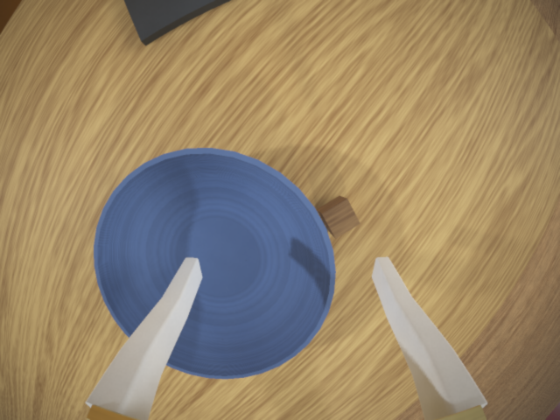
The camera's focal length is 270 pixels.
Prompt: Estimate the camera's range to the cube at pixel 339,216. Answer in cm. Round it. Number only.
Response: 17

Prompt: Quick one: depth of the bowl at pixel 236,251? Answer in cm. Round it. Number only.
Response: 18

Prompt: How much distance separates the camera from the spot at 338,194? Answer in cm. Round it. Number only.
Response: 18

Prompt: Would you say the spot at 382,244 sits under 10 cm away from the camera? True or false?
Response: false

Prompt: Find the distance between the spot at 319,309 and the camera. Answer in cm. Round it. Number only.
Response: 15

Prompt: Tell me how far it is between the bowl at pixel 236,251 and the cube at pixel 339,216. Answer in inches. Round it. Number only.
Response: 3

